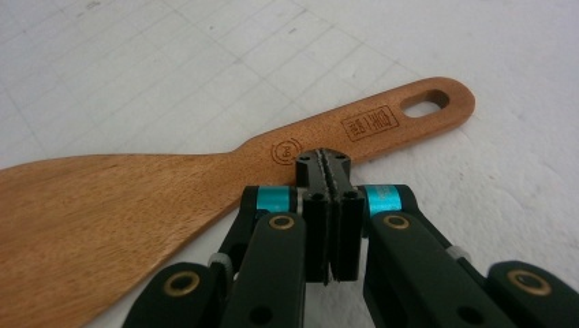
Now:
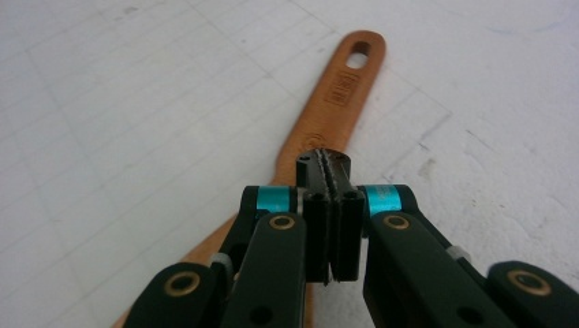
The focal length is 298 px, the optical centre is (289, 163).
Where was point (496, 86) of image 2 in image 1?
[478, 53]
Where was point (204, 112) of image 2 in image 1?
[171, 103]
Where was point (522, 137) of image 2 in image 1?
[509, 103]
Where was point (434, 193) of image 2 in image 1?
[418, 169]
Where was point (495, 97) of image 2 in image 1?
[478, 64]
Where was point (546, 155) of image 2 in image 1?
[536, 120]
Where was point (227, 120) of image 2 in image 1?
[196, 110]
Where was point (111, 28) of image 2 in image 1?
[73, 24]
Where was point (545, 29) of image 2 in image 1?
out of view
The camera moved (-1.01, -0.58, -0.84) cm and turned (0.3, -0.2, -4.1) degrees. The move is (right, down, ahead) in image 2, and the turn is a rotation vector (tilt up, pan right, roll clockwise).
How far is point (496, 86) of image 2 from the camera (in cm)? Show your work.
Same point in image 1: (478, 53)
Lens distortion: small
With the camera's turn undone = (478, 53) rotated by (-0.3, 0.2, 4.1) degrees = (486, 68)
Parallax in y = 68 - 86 = -18 px
Pixels from centre = 68 - 163 = -95 px
Depth = (focal length * move down - pixels from centre * move ahead) / parallax = (298 * (-0.58) - (-95) * (-0.84)) / (-18) = (-172.84 - 79.8) / (-18) = -252.64 / (-18) = 14.0 cm
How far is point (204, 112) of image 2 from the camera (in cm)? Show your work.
Same point in image 1: (171, 103)
Lens distortion: small
With the camera's turn undone = (171, 103) rotated by (-0.3, 0.2, 4.1) degrees = (177, 96)
Parallax in x = 177 - 204 = -27 px
Pixels from centre = 177 - 289 = -112 px
Depth = (focal length * move right - pixels from centre * move ahead) / parallax = (298 * (-1.01) - (-112) * (-0.84)) / (-27) = (-300.98 - 94.08) / (-27) = -395.06 / (-27) = 14.6 cm
